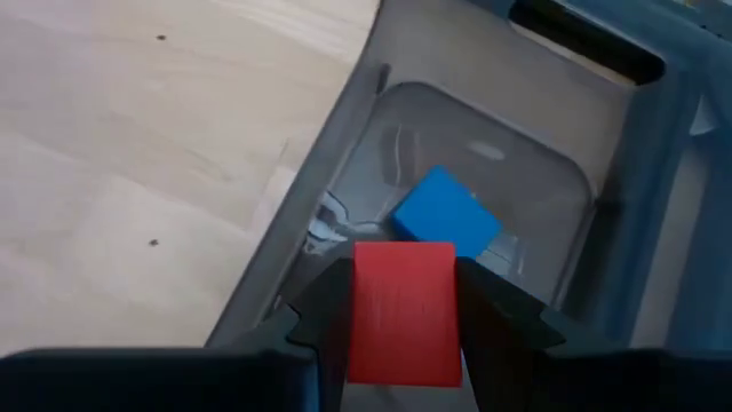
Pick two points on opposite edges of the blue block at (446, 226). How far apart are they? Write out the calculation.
Actual size ≈ 3.7 cm
Edge pixels: (410, 193), (477, 254)
Size in pixels = √((477 - 410)² + (254 - 193)²) = 91 px
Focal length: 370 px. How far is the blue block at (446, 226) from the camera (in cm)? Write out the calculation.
Distance = focal length · actual size / size in pixels = 370 · 3.7 / 91 = 15.0 cm
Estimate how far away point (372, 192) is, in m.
0.17
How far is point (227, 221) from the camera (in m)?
0.17
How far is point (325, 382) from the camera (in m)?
0.07
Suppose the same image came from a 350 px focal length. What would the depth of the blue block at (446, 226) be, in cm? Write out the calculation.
Distance = focal length · actual size / size in pixels = 350 · 3.7 / 91 = 14.2 cm
